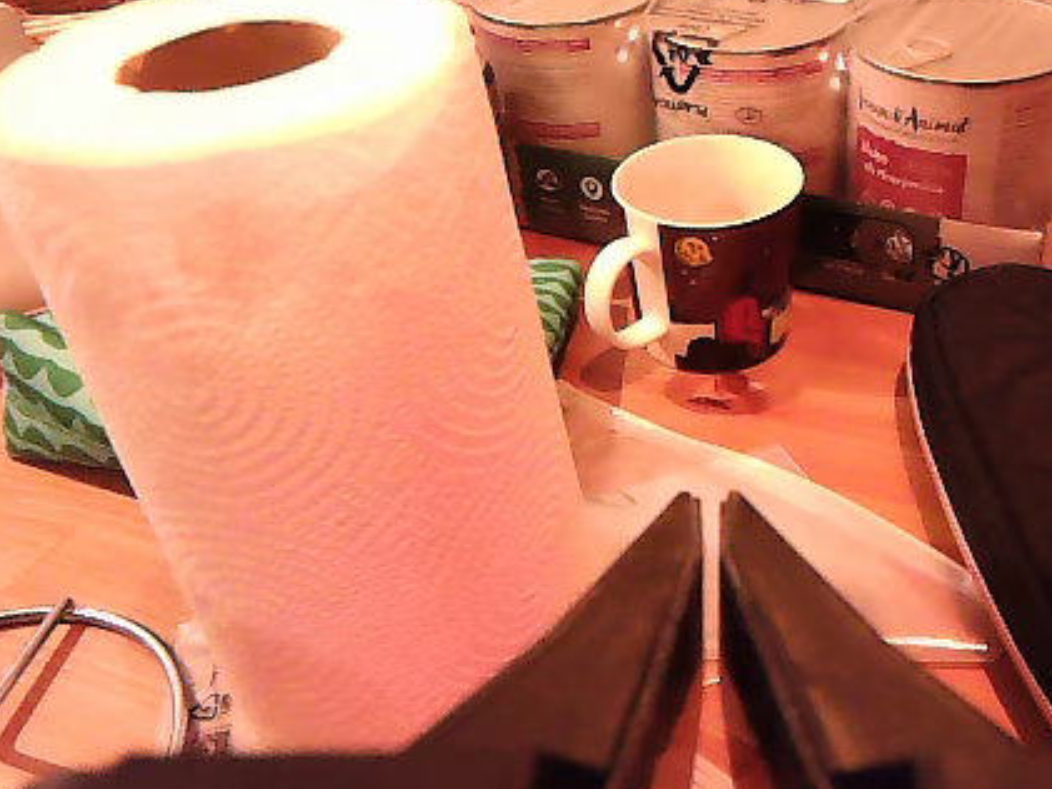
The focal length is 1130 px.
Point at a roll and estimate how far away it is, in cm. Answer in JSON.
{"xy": [303, 363], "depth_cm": 24.6}
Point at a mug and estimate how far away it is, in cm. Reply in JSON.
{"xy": [700, 248], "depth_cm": 46.1}
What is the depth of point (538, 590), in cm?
32.5
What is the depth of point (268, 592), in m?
0.28
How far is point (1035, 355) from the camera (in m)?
0.42
